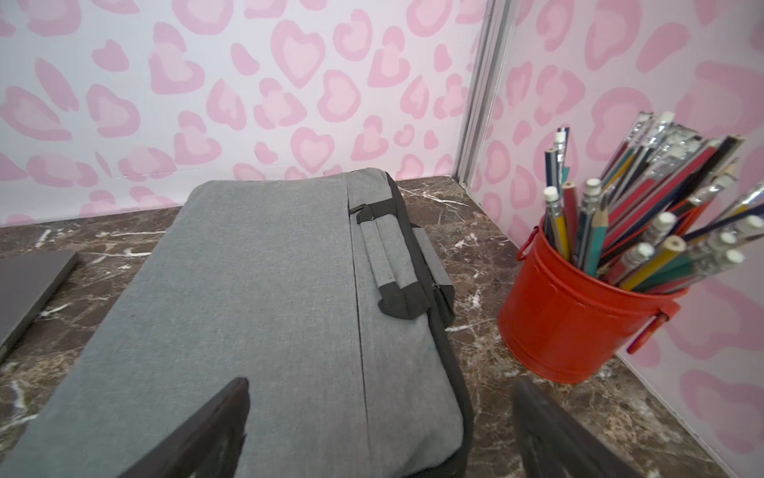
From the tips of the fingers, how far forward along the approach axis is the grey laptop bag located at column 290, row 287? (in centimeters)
Around 15.6 cm
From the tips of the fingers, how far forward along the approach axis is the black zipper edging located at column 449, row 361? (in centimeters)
Around 8.9 cm
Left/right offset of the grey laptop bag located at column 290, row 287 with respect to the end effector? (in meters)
0.090 m to the left
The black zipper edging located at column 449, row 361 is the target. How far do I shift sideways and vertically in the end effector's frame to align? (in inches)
2.2 in to the right / 3.5 in down
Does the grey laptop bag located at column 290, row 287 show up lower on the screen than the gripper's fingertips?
No
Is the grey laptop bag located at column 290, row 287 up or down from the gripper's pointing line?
Down
